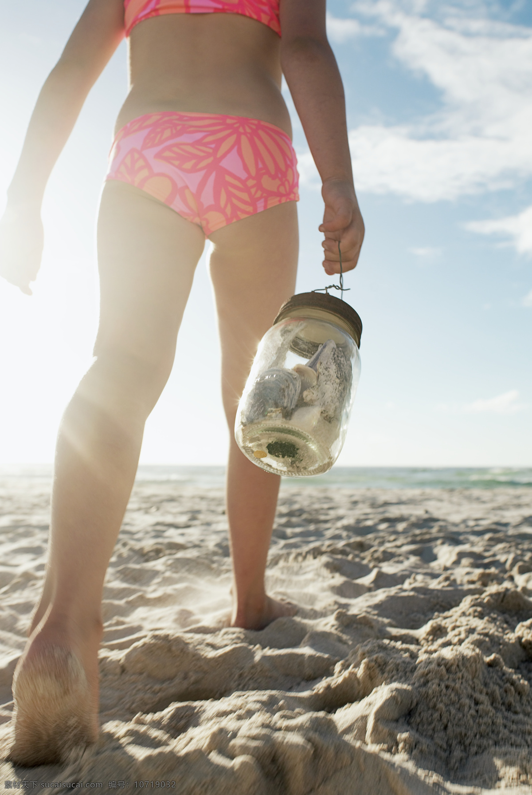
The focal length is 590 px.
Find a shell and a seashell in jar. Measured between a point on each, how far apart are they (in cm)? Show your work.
Shell: pixel (273, 394), depth ≈ 49.2 cm
Seashell in jar: pixel (330, 380), depth ≈ 52.6 cm
Difference across the image ≈ 5.2 cm
Depth difference = 52.6 − 49.2 = 3.4 cm
Total distance = √(difference across the image² + depth difference²) = √(5.2² + 3.4²) = 6.2 cm
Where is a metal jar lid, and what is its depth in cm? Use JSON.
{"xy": [322, 311], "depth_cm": 57.0}
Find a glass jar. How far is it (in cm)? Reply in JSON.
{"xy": [302, 386], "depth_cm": 50.4}
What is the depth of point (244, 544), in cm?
76.8
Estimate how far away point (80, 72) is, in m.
0.71
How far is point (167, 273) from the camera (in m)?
0.62
